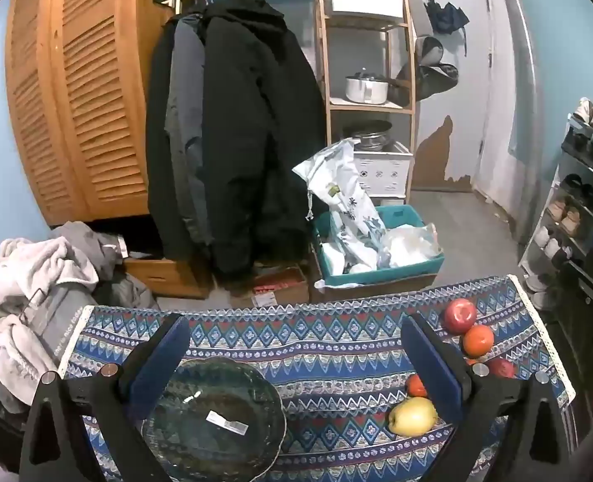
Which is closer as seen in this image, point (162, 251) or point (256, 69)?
point (256, 69)

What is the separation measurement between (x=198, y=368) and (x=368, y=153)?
29.12 inches

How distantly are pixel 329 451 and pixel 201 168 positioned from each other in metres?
0.627

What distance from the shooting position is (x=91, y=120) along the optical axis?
0.534 meters

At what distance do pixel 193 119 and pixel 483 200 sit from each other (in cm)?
197.2

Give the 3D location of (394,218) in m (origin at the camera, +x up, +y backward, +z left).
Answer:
(0.077, -0.839, -0.337)

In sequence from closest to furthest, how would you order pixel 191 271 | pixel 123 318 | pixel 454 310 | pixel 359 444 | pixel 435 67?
pixel 359 444 → pixel 454 310 → pixel 123 318 → pixel 435 67 → pixel 191 271

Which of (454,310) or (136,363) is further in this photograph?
(454,310)

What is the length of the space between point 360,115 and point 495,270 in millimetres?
1040

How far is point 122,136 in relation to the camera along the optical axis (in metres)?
0.581

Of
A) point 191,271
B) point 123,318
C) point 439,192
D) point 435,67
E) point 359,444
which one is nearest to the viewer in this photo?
point 359,444

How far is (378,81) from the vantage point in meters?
0.685

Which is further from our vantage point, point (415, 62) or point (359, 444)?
point (415, 62)

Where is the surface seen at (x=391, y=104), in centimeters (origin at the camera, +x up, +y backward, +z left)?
(47.9, -76.5, -33.7)

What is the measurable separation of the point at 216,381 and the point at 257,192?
465 millimetres

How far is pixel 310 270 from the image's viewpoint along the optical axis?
84.7 centimetres

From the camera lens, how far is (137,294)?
881mm

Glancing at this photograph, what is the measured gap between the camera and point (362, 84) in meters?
0.694

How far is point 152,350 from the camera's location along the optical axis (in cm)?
7.6

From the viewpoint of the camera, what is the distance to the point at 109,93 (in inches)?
19.45

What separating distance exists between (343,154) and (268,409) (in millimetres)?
635

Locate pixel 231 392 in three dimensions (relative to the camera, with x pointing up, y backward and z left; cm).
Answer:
(-26.2, -37.8, 11.3)

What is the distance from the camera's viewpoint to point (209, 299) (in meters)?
1.015
